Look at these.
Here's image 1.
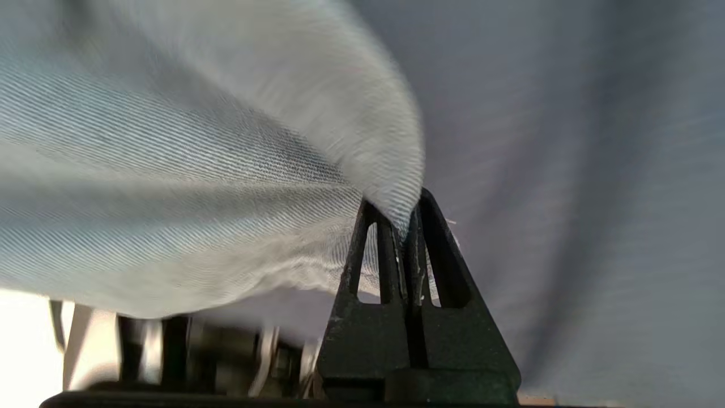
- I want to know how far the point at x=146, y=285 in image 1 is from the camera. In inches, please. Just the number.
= 6.7
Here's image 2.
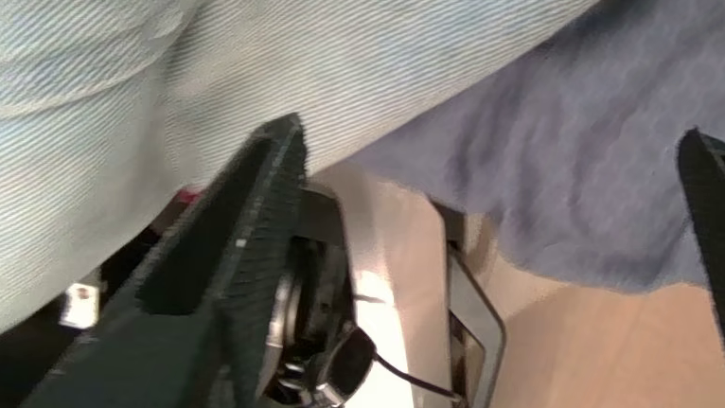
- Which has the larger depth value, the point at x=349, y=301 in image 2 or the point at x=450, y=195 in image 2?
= point at x=349, y=301 in image 2
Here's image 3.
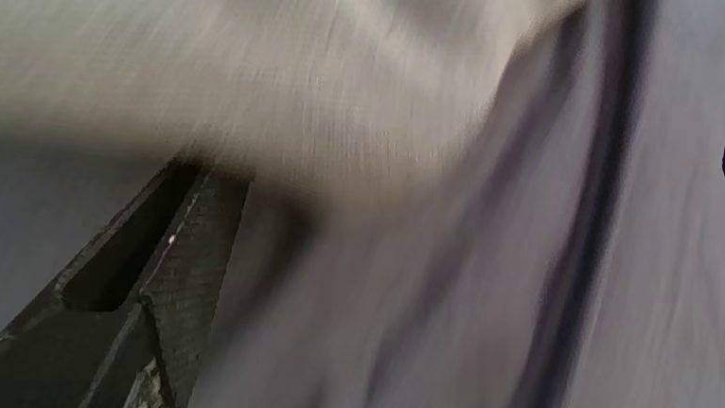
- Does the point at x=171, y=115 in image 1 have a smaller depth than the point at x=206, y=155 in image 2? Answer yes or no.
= yes
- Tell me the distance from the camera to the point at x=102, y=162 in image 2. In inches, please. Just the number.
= 6.4
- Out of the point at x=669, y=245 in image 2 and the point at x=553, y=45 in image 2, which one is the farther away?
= point at x=669, y=245 in image 2
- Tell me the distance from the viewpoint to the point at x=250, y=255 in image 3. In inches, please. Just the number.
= 6.0
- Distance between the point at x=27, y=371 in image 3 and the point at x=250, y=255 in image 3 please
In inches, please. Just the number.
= 3.3
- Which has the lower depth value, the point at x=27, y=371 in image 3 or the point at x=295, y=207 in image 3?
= point at x=27, y=371 in image 3
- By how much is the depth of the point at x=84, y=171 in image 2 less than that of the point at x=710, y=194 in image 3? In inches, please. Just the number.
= 3.0
